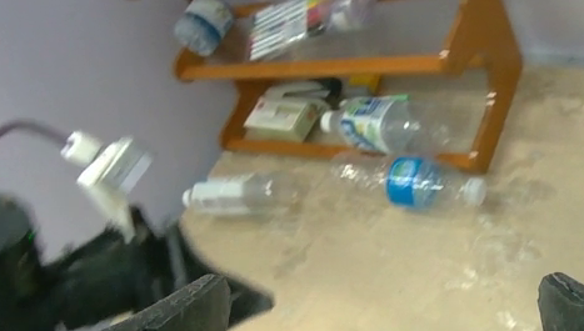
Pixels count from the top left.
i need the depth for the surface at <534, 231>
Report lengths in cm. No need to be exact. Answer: I'd estimate 58 centimetres.
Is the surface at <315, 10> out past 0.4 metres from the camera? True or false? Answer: True
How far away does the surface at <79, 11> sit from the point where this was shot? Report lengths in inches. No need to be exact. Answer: Estimated at 32 inches.
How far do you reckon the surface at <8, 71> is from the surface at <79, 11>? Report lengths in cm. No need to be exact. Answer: About 12 centimetres, straight-line.
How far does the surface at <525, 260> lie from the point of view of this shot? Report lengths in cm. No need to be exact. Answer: The camera is 56 centimetres from the surface at <525, 260>.
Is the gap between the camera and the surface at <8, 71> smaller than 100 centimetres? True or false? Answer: True
